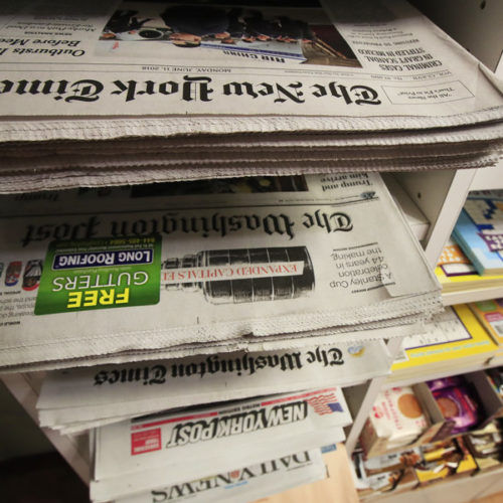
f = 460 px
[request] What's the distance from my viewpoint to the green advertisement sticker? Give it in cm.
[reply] Roughly 28.5 centimetres.
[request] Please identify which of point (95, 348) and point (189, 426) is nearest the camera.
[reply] Point (95, 348).
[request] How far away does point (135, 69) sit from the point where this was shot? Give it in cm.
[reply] Roughly 25.0 centimetres.
